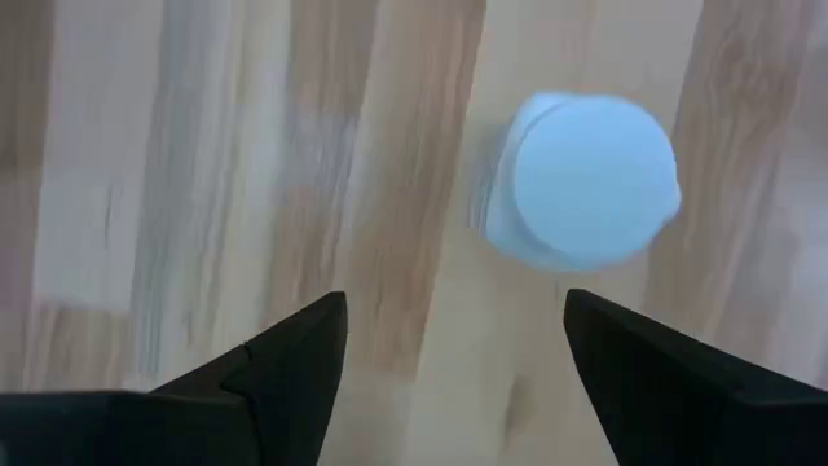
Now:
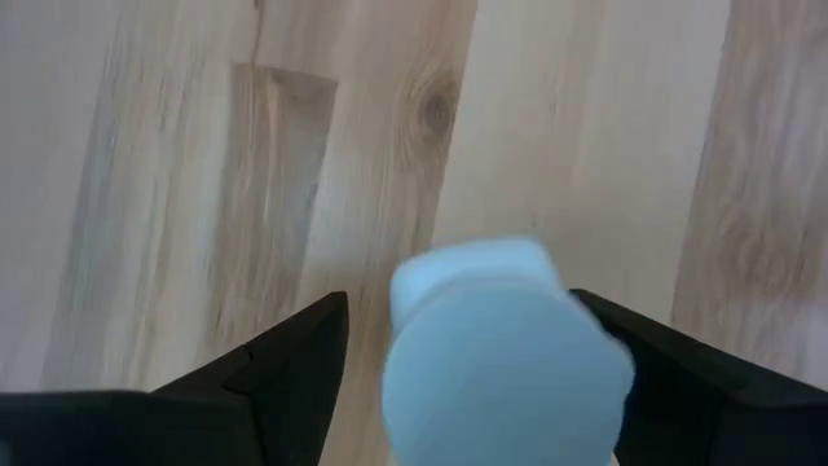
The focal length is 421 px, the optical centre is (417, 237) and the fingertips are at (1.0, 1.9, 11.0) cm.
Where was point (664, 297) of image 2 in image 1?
[668, 117]
